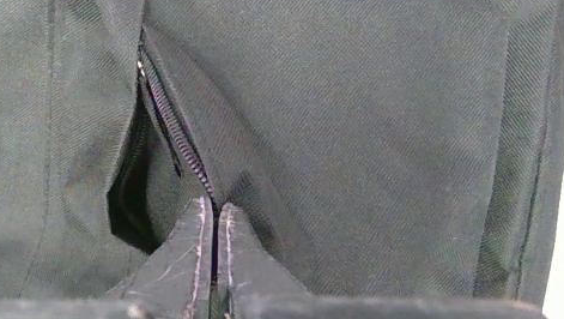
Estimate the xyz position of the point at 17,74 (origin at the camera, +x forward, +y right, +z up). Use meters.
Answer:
(0.208, -0.112, 0.036)

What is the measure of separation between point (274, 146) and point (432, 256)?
0.247 ft

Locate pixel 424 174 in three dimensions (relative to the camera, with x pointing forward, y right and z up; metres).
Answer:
(0.197, 0.052, -0.005)

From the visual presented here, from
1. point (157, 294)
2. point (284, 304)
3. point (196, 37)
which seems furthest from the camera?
point (196, 37)

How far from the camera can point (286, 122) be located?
0.188m

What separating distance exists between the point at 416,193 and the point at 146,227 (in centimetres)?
10.9

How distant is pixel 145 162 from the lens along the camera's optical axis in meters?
0.209

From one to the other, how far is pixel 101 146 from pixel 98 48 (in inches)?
1.56

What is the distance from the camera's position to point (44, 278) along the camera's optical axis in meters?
0.216

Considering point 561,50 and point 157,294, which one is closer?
point 157,294

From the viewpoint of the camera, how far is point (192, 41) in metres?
0.189

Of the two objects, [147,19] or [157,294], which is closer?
[157,294]

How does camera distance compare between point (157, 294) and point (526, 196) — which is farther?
point (526, 196)

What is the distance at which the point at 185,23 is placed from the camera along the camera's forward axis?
189 millimetres

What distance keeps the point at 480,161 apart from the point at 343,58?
63 mm

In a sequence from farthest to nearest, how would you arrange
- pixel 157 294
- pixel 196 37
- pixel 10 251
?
pixel 10 251 → pixel 196 37 → pixel 157 294

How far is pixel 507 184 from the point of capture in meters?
0.207

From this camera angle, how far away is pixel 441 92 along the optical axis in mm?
195

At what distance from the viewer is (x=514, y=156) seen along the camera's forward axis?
0.666 ft

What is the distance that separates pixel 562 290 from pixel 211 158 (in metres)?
0.256

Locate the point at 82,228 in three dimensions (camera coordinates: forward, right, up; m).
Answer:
(0.214, -0.086, -0.030)

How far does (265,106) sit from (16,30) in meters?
0.111

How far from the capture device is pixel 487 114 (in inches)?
7.73
